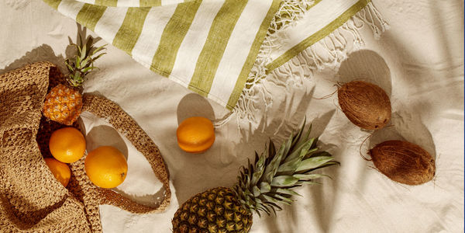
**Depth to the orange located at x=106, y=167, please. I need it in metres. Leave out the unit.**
0.662

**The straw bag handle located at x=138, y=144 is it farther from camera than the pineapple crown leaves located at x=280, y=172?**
Yep

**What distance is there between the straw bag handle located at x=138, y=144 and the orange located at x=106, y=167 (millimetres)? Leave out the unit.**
79

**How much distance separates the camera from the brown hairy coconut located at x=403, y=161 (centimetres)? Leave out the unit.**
64.0

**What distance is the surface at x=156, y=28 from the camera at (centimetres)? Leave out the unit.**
69.0

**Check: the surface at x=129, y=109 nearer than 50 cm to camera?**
Nope

